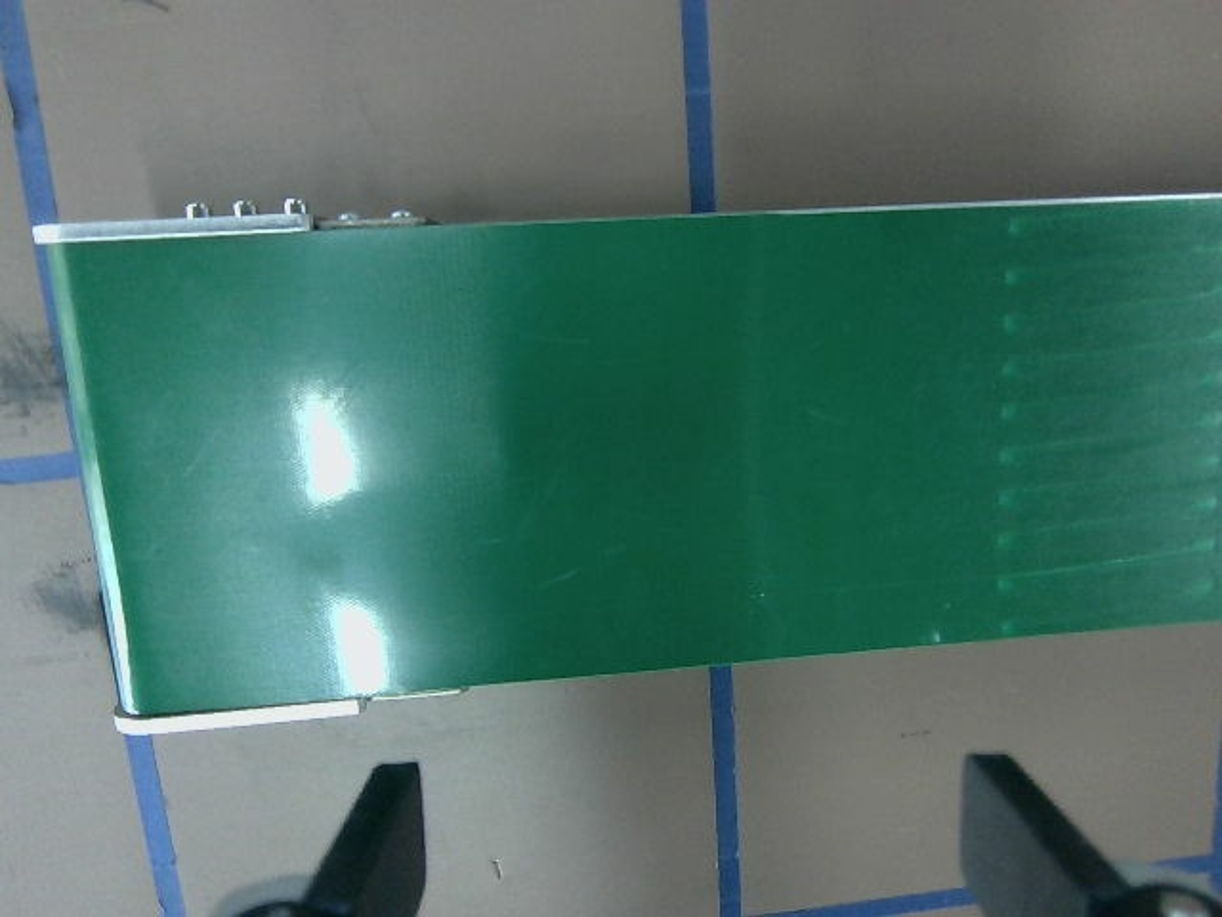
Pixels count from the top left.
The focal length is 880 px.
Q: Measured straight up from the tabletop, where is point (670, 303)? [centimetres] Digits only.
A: 6.7
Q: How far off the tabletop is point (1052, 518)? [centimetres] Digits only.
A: 7.0
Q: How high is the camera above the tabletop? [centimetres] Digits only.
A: 34.7
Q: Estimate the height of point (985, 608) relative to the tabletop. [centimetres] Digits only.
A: 7.2
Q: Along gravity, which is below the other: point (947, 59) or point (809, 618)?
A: point (947, 59)
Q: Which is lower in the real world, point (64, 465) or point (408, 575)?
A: point (64, 465)
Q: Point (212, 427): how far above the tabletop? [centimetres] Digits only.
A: 6.8
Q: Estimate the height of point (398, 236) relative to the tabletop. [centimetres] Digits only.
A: 6.8
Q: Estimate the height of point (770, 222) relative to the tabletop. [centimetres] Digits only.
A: 6.7
